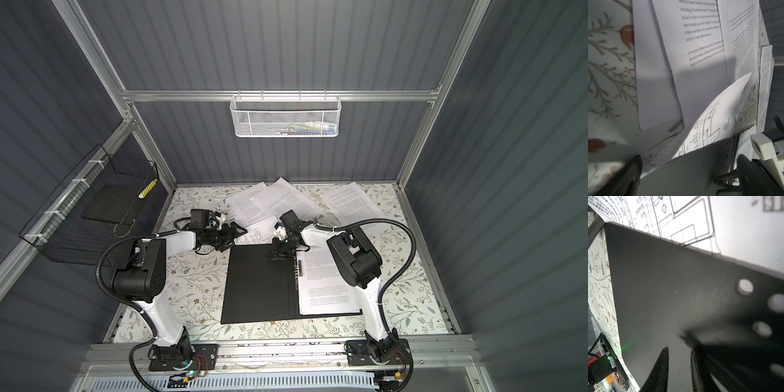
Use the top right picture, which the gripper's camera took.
After going 200 mm forward, am I still short of the drawing sheet at pixel (710,119)?
=> No.
The drawing sheet at pixel (710,119) — left of the gripper or not?
=> No.
